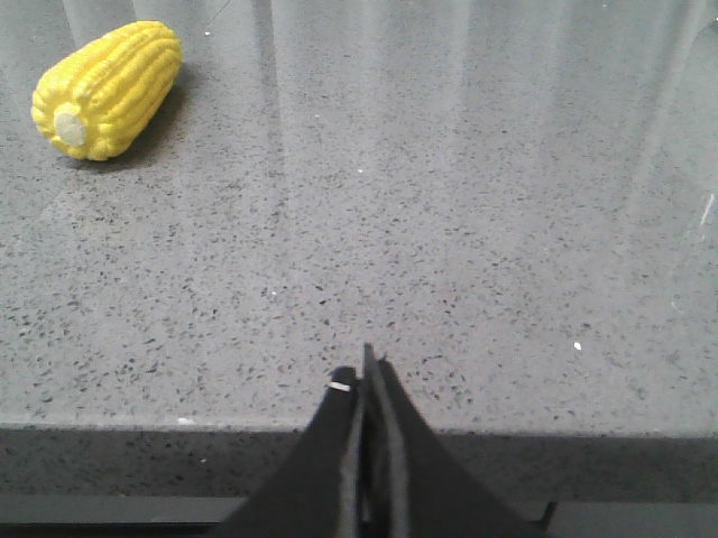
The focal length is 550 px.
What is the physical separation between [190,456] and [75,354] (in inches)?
2.21

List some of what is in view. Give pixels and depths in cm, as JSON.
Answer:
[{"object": "corn", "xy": [107, 89], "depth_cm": 27.9}]

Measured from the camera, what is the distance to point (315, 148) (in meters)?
0.32

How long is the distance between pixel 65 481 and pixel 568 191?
24.9cm

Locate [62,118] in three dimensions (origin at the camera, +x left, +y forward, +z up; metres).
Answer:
(0.142, 0.271, 0.067)

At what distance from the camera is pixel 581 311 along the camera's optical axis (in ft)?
0.69

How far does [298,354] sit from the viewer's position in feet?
0.62

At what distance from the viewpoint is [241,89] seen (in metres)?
0.40

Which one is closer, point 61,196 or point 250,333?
point 250,333

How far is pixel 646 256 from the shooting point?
0.24 m

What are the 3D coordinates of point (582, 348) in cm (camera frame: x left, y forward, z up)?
(-7.9, 19.3, -3.2)

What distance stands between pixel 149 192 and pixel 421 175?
139 millimetres

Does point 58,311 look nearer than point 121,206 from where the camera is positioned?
Yes

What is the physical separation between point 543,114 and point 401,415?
0.32 m

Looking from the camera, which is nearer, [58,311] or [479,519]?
[479,519]

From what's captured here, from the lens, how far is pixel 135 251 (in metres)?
0.24

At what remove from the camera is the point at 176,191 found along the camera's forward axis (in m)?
0.28

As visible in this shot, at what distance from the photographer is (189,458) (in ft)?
0.55
